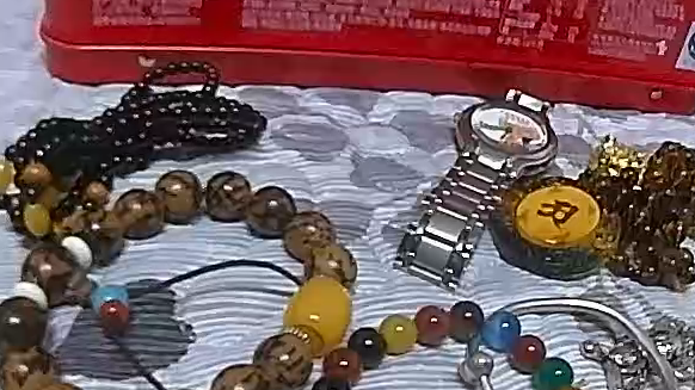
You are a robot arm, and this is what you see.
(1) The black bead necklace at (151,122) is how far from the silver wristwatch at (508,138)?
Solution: 9.9 cm
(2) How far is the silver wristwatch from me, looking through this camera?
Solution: 20.4 cm
